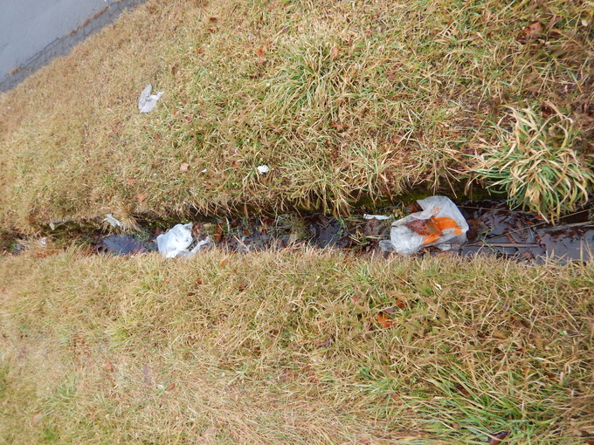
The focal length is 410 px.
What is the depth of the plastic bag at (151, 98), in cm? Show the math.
Endpoints: (152, 87), (138, 109)
Actual span ≈ 16.9 cm
Span in pixels = √((152 - 138)² + (109 - 87)²) = 26 px
Distance = focal length · actual span / span in pixels = 410 · 16.9 / 26 = 266.5 cm
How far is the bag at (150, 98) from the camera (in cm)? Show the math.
Endpoints: (152, 87), (138, 109)
Actual span ≈ 16.9 cm
Span in pixels = √((152 - 138)² + (109 - 87)²) = 26 px
Distance = focal length · actual span / span in pixels = 410 · 16.9 / 26 = 266.5 cm
